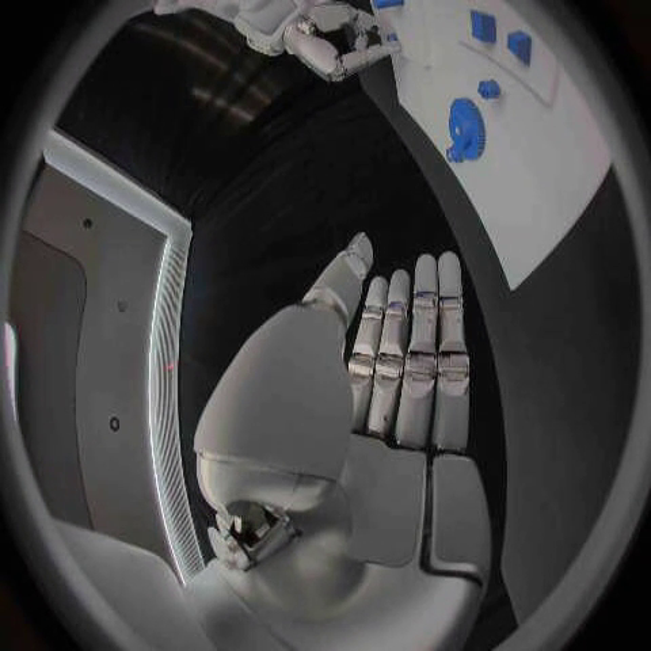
1. Distance from pixel x=221, y=181 to pixel x=217, y=242?
[a] 49.7 cm [b] 80.8 cm
[a]
2. Between pixel x=224, y=223 and pixel x=309, y=121, what's the distance?
[a] 40.0 cm [b] 82.9 cm [c] 172.1 cm
[b]
3. Depth estimate for pixel x=455, y=221, please.
[a] 18.2 cm [b] 27.6 cm
[b]
4. So how far away from us is pixel x=238, y=141 in this picture?
[a] 99.7 cm [b] 18.0 cm [c] 56.4 cm [d] 31.9 cm
[a]
5. I want the one farther from the camera, pixel x=221, y=181 or pixel x=309, y=121.
[a] pixel x=309, y=121 [b] pixel x=221, y=181
[b]
6. From the camera, how far is pixel x=217, y=242?
[a] 62.9 cm [b] 113.2 cm
[b]
